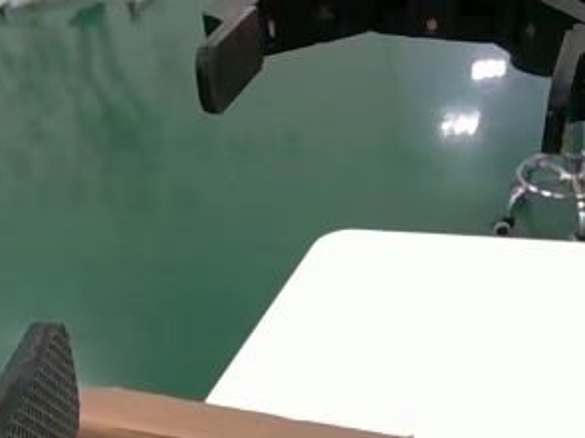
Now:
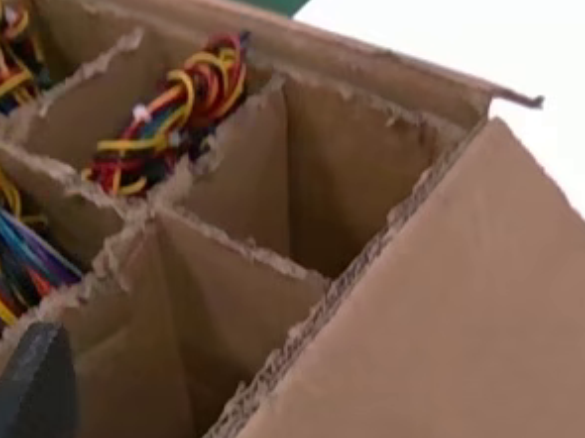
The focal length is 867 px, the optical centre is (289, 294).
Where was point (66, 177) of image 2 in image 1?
out of view
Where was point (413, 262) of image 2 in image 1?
out of view
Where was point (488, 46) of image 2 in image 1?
[403, 348]
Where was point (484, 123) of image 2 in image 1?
out of view
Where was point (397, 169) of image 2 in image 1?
out of view
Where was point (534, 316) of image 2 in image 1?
out of view
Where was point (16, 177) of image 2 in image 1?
out of view
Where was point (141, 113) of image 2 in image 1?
out of view
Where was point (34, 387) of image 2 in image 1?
on the gripper
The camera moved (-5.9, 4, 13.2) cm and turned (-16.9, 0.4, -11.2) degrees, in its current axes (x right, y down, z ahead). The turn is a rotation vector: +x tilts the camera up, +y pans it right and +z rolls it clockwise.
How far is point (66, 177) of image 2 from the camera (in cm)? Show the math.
Same point in image 1: out of view, so can't triangulate
Estimated depth: about 33.2 cm
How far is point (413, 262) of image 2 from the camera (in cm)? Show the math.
Same point in image 1: out of view, so can't triangulate
Estimated depth: about 28.7 cm
